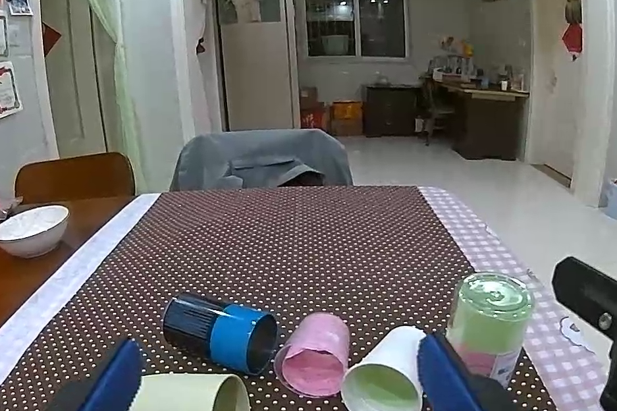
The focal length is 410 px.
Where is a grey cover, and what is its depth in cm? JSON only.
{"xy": [261, 164], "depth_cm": 115.7}
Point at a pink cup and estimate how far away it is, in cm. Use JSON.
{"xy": [315, 363], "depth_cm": 36.6}
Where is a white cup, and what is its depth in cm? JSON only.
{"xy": [388, 386], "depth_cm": 34.5}
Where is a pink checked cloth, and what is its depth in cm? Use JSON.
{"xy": [556, 351], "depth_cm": 37.5}
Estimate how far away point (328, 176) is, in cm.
113.8
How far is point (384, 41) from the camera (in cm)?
470.7
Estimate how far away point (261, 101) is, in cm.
387.6
